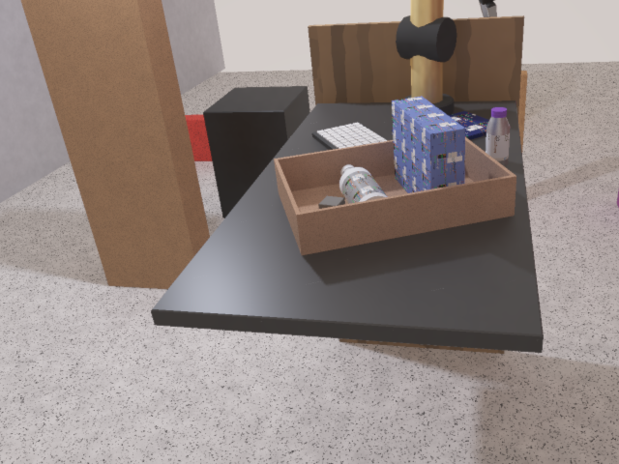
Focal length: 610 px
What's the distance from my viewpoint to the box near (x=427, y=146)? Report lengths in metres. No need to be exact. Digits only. 1.0
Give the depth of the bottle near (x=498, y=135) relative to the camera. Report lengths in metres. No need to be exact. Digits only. 1.2
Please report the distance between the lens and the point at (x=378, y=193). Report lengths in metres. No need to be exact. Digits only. 1.0
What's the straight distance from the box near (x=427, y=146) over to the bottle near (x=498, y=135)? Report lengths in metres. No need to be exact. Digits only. 0.3
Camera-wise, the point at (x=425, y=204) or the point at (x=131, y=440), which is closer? point at (x=425, y=204)
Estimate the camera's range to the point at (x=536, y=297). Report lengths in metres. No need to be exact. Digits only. 0.8
